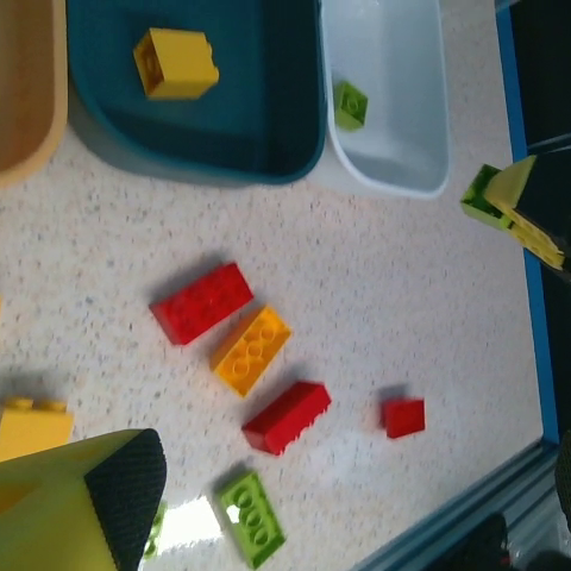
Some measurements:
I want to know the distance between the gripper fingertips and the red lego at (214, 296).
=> 24.5cm in a straight line.
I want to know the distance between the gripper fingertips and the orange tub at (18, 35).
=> 30.4cm in a straight line.
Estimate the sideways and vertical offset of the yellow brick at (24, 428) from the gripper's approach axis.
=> Move 16.6cm to the left and 9.4cm down.
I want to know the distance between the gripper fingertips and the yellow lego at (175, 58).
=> 29.4cm in a straight line.
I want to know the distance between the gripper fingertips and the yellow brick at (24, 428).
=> 21.6cm in a straight line.
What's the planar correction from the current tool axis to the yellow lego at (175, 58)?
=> Move the gripper 12.0cm to the left and 6.8cm up.
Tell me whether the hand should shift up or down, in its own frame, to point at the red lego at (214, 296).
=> To aim directly at the red lego at (214, 296), the end effector must shift, in its own frame, down.
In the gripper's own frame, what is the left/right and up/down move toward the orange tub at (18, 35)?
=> The in-plane displacement from the gripper axis to the orange tub at (18, 35) amounts to 19.2cm to the left and 8.1cm up.
